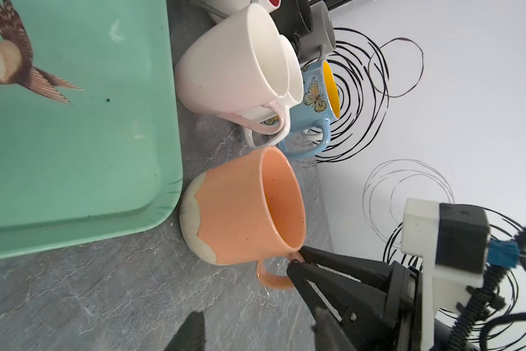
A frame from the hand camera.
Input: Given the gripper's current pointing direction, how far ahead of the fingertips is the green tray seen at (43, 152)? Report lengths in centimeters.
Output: 9.0 cm.
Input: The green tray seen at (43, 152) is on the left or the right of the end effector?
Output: Left.
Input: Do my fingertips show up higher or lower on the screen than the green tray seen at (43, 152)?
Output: Lower.
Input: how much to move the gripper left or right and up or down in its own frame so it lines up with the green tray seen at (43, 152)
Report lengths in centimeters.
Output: 13.3 cm left, 2.1 cm up.
